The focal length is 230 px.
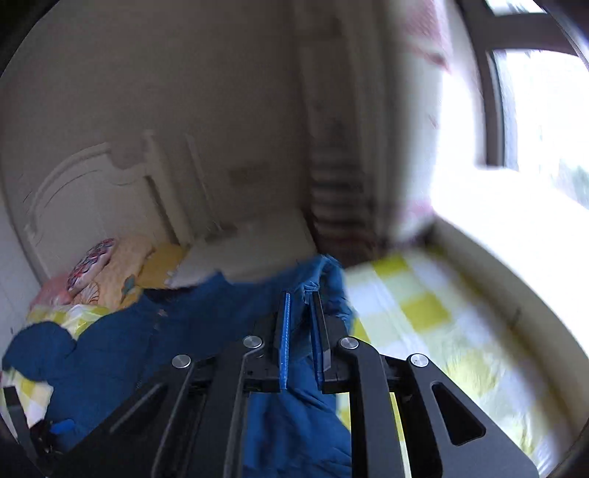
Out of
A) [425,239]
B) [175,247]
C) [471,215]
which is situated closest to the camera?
[471,215]

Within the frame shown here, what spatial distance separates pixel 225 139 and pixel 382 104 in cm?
80.2

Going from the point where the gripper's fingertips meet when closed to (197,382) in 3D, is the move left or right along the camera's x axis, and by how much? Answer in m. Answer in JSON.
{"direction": "left", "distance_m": 0.033}

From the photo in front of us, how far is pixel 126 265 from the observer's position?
31.57 inches

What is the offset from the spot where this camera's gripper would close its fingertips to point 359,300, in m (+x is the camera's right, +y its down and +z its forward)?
(0.089, 0.043, 0.174)

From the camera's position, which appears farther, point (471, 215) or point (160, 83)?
point (160, 83)

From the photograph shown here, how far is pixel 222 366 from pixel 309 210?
1.026 metres

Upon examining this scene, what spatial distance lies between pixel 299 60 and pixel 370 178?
699 mm

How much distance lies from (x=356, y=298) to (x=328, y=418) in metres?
0.188

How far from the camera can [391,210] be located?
0.312 meters

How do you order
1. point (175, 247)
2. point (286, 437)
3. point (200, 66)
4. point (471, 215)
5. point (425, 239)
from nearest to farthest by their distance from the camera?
point (286, 437) < point (471, 215) < point (425, 239) < point (200, 66) < point (175, 247)

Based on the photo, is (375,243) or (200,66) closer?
(375,243)

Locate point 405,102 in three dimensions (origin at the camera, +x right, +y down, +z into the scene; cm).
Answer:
(13.8, -17.6, 22.0)

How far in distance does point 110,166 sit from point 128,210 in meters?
0.255

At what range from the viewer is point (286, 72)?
2.525ft

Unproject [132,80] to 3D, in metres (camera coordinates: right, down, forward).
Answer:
(-0.782, -0.784, 0.665)

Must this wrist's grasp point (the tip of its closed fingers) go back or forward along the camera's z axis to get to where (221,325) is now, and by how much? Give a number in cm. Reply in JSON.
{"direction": "forward", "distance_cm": 13.6}

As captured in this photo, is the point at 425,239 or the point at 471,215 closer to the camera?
the point at 471,215

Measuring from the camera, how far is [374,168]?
32.1 cm

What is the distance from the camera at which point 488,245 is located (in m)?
0.224

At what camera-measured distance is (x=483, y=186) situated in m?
0.381

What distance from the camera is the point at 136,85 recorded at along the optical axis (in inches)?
26.90

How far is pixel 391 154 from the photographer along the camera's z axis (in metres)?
0.275

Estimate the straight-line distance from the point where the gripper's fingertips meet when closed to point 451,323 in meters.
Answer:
0.226

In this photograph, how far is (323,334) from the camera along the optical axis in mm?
80

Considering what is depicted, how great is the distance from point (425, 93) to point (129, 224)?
1.277 meters

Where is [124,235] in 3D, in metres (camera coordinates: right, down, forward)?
(-0.917, -0.044, 0.983)
